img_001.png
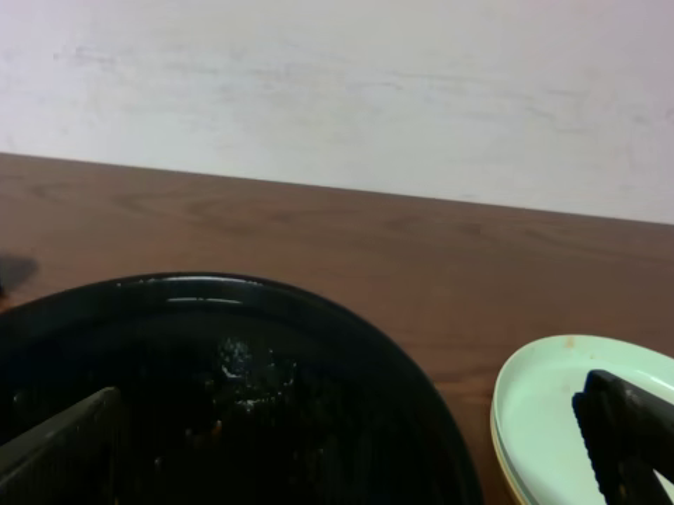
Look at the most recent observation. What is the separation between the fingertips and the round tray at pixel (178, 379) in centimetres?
25.1 cm.

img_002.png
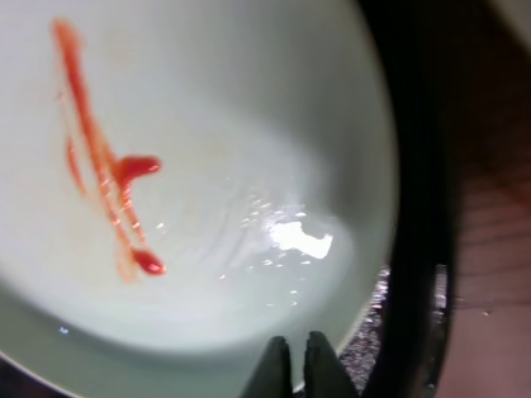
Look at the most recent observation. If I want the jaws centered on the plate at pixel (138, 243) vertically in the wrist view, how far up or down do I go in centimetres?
0.1 cm up.

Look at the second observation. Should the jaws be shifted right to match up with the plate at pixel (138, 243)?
Nope.

